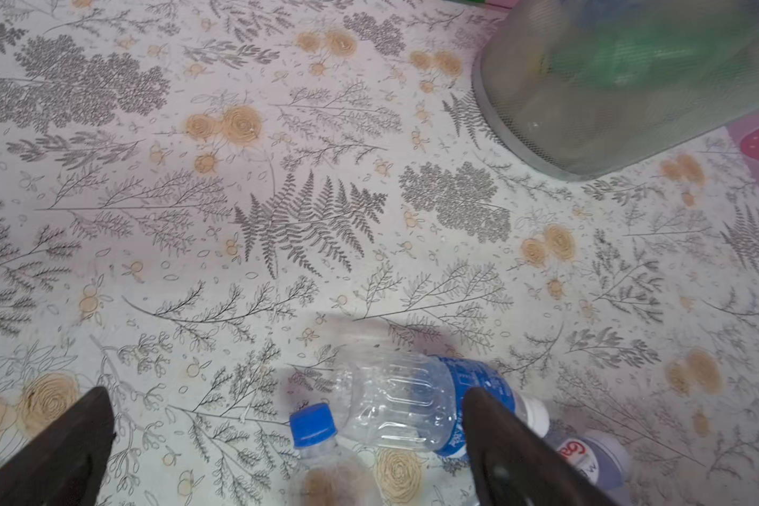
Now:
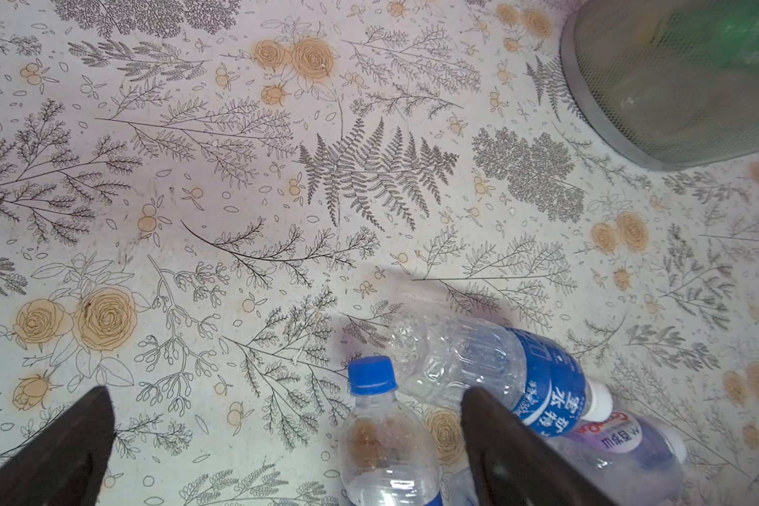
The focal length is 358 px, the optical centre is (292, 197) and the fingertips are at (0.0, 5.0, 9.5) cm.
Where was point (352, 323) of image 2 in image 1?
[297, 372]
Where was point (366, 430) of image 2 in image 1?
[319, 480]
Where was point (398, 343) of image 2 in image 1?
[344, 385]
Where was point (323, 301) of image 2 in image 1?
[267, 354]
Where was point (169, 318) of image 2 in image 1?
[114, 395]
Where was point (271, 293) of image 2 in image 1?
[214, 354]
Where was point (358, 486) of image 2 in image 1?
out of view
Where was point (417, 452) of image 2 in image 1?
[369, 495]
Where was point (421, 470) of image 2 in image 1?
out of view
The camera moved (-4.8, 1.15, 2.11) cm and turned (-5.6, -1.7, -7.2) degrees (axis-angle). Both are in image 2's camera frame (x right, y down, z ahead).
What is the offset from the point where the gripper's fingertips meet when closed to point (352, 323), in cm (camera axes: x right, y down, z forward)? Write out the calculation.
Match in image 1: (297, 372)
Lens distortion: small
Without the rotation = (297, 372) rotated by (5.6, 1.7, 7.2) degrees = (288, 331)
Shift in x = 288 - 352 = -64 px
Pixels from centre = 288 - 292 = -4 px
Depth = (focal length · move right - pixels from centre · move ahead) / shift = (358 · (-4.8) - (-4) · 2.11) / (-64) = (-1718.4 - (-8.44)) / (-64) = -1709.96 / (-64) = 26.7 cm
Right of the camera ≈ 4.4 cm
Down from the camera ≈ 8.8 cm
Offset = (right, down, depth) - fingertips = (4.4, 8.8, 26.7) - (0.0, 5.0, 9.5) = (4.4, 3.8, 17.2) cm
Between the fingers? no
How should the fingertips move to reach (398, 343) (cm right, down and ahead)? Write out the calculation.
Match in image 1: (344, 385)
Lens distortion: small
Without the rotation = (344, 385) rotated by (5.6, 1.7, 7.2) degrees = (331, 348)
Shift in x = 331 - 398 = -67 px
Pixels from centre = 331 - 292 = 39 px
Depth = (focal length · move right - pixels from centre · move ahead) / shift = (358 · (-4.8) - 39 · 2.11) / (-67) = (-1718.4 - 82.29) / (-67) = -1800.69 / (-67) = 26.9 cm
Right of the camera ≈ 8.0 cm
Down from the camera ≈ 10.2 cm
Offset = (right, down, depth) - fingertips = (8.0, 10.2, 26.9) - (0.0, 5.0, 9.5) = (8.0, 5.2, 17.4) cm
Between the fingers? no
